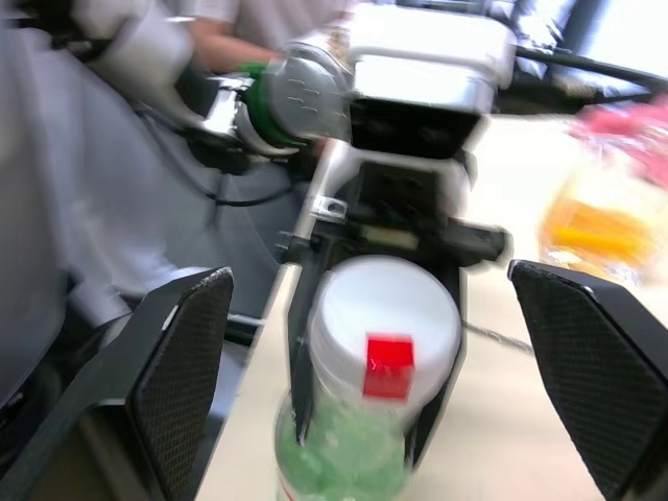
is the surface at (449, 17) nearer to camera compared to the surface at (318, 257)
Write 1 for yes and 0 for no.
1
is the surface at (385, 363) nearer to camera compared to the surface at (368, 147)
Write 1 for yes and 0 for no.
1
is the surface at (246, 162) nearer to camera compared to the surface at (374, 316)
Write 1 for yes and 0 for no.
0
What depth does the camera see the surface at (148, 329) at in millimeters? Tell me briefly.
In this image, the depth of the surface at (148, 329) is roughly 67 millimetres.
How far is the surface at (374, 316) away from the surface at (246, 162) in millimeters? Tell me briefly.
The Euclidean distance from the surface at (374, 316) to the surface at (246, 162) measures 274 millimetres.
